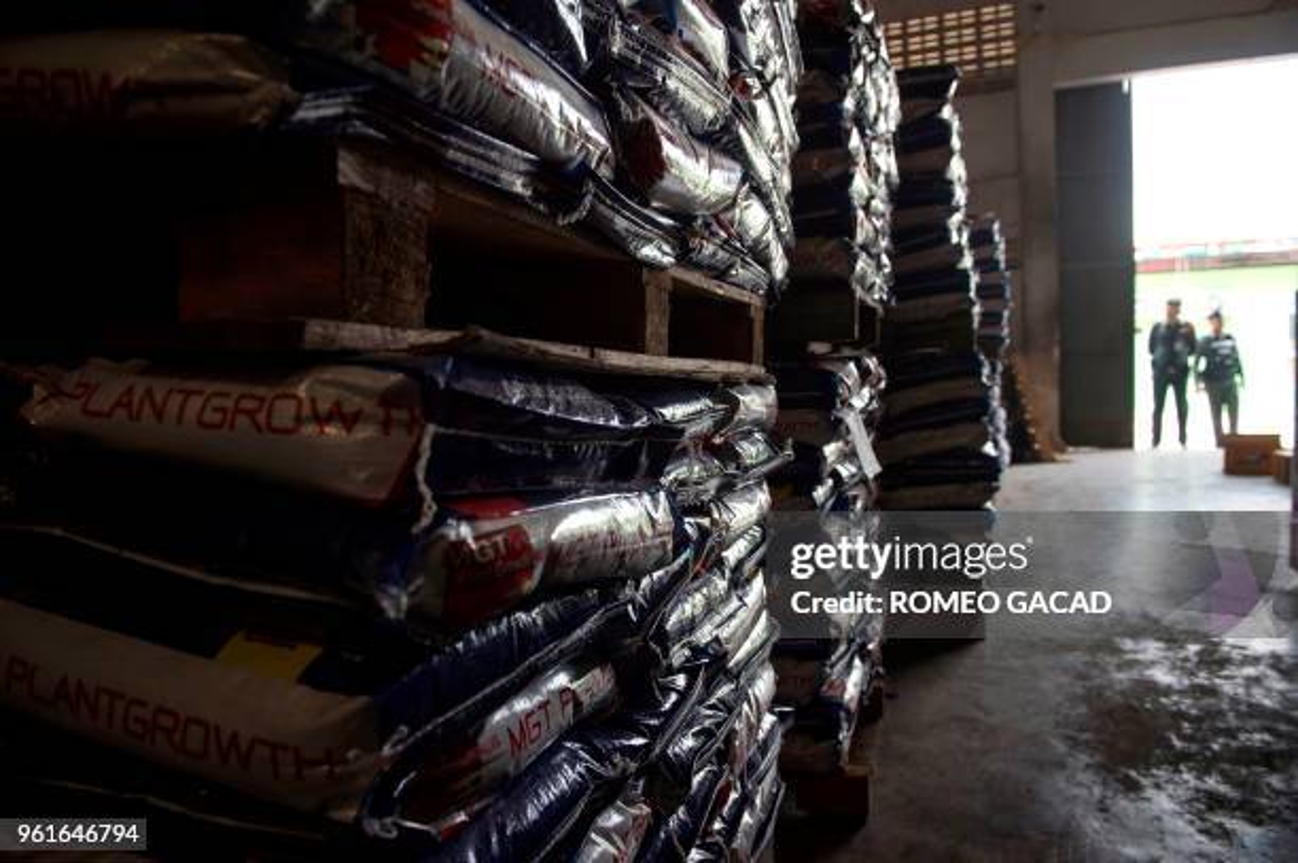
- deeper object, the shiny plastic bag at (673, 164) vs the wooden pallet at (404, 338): the shiny plastic bag
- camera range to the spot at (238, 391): 1.24 m
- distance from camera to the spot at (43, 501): 1.37 m
